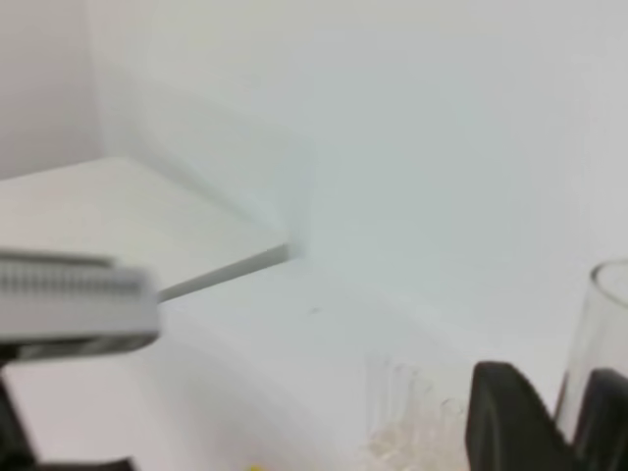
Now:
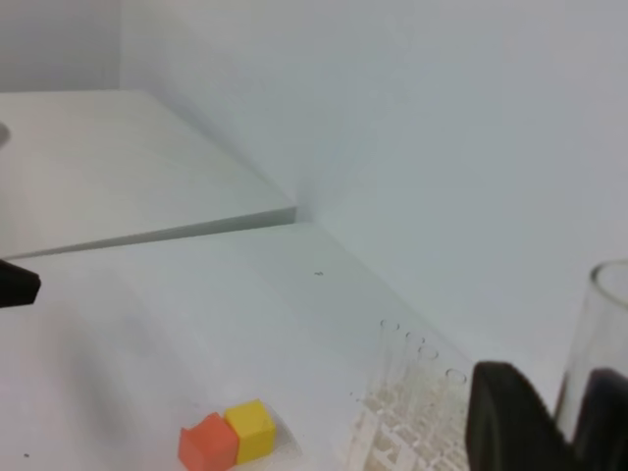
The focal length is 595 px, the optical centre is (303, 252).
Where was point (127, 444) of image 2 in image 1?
out of view
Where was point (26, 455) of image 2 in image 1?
out of view
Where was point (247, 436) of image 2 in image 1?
out of view
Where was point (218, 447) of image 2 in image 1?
out of view
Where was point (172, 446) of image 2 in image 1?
out of view
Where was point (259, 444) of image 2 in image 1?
out of view
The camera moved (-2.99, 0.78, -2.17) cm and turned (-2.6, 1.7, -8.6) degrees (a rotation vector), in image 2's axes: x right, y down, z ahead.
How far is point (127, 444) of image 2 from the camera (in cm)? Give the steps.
In image 1: out of view, so can't triangulate
Estimated depth ≈ 41.0 cm
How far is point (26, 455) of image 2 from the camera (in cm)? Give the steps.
In image 1: out of view, so can't triangulate
Estimated depth ≈ 39.2 cm
